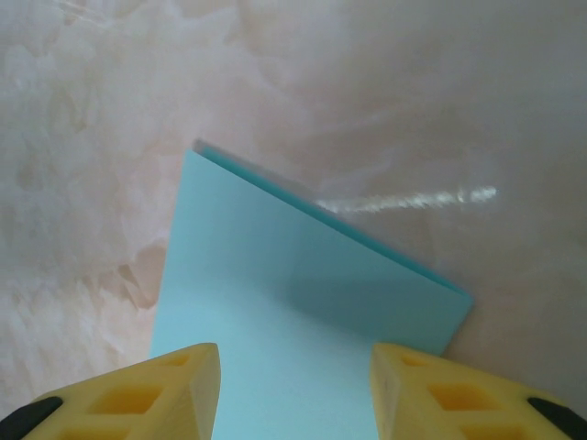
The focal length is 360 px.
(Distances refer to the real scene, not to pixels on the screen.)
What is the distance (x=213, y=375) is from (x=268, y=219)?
48mm

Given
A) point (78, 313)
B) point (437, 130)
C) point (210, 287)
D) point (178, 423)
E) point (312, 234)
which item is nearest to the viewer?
point (178, 423)

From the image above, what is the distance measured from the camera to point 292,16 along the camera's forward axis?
9.9cm

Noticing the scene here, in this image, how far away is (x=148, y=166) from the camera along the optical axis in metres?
0.141

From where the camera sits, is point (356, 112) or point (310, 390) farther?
point (310, 390)

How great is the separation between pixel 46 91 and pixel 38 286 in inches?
4.46

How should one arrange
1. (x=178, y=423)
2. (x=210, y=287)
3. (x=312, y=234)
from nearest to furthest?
(x=178, y=423) → (x=312, y=234) → (x=210, y=287)

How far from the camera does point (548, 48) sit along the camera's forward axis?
7.1cm

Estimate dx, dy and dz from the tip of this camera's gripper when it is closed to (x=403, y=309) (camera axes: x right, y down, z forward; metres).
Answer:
(0.028, -0.013, 0.001)

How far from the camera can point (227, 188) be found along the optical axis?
121 mm

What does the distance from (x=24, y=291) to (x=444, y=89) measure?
25.9cm

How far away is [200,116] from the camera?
123mm

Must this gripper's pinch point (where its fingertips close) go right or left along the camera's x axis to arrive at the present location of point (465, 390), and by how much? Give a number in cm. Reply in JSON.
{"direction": "right", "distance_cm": 3.3}

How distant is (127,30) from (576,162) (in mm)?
150

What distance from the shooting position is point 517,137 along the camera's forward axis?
7.6 cm

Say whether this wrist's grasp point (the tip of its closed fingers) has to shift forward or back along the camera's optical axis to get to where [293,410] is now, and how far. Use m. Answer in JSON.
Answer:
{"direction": "forward", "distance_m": 0.026}

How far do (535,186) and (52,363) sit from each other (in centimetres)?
26.1

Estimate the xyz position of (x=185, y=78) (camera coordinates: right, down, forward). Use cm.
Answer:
(-3.7, -5.0, 12.4)

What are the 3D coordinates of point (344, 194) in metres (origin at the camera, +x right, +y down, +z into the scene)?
(0.014, -0.008, 0.099)

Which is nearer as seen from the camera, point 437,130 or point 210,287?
point 437,130

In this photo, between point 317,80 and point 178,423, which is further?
point 317,80

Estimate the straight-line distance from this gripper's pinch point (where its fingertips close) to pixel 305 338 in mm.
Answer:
19

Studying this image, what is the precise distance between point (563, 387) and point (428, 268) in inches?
1.47

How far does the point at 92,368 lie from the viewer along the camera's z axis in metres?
0.191

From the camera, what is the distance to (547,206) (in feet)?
0.246

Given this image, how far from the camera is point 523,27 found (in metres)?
0.073

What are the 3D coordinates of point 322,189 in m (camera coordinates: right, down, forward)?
(0.008, -0.010, 0.102)
